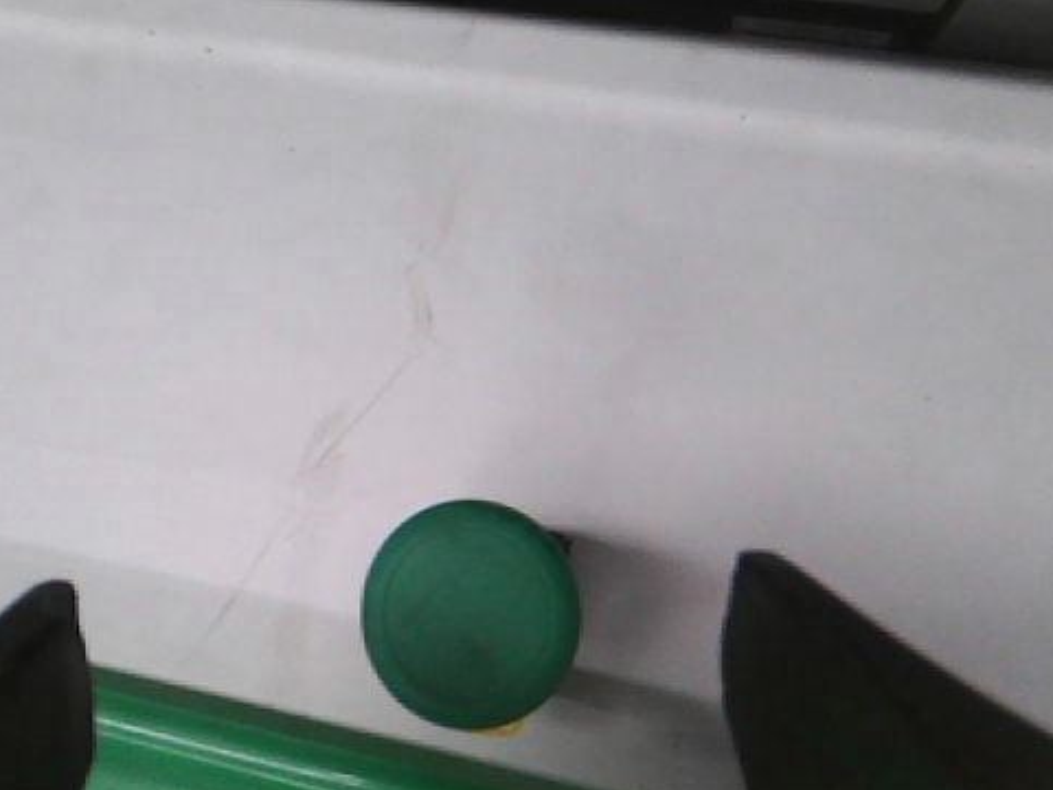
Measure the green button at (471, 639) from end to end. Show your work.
True size ≈ 3.8 cm
Endpoints: (471, 501), (471, 727)
Size in pixels = 727 − 501 = 226 px
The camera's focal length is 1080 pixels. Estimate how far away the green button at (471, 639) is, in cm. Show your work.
Distance = focal length × true size ÷ size in pixels = 1080 × 3.8 ÷ 226 = 18.2 cm
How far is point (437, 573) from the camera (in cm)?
19.0
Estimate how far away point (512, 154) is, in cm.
28.7
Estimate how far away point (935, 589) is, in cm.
24.9
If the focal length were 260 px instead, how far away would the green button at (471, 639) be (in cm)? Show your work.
Distance = focal length × true size ÷ size in pixels = 260 × 3.8 ÷ 226 = 4.4 cm
